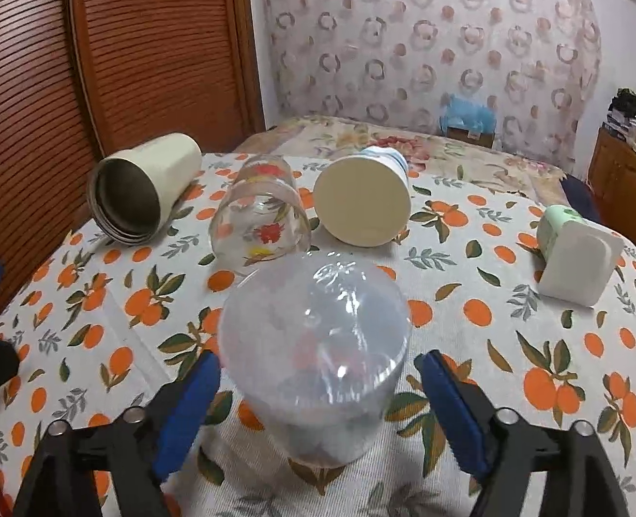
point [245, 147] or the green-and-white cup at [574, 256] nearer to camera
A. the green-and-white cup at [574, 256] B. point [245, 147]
A
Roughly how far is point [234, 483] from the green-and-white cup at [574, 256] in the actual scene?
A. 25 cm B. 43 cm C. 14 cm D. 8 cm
A
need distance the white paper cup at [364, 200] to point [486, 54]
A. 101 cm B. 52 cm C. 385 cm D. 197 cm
D
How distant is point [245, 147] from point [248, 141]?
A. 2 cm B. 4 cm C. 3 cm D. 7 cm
D
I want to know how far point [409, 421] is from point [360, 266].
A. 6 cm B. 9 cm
B
